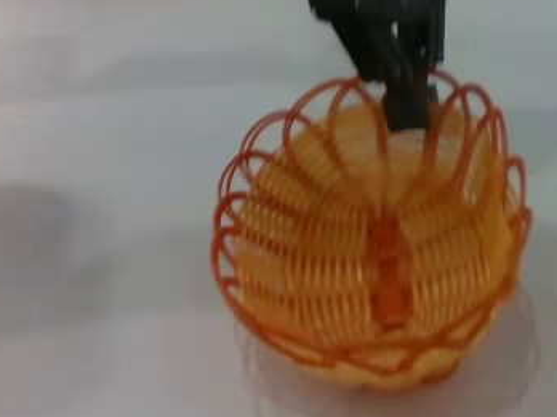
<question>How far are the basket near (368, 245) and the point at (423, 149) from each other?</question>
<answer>4.9 centimeters</answer>
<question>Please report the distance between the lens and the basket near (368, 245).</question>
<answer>40.2 centimeters</answer>
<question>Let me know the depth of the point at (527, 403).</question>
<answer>35.4 centimeters</answer>
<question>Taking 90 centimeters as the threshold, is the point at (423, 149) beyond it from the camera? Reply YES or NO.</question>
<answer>NO</answer>
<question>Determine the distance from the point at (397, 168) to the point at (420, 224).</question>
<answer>2.7 centimeters</answer>
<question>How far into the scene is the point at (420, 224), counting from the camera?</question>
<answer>40.4 centimeters</answer>
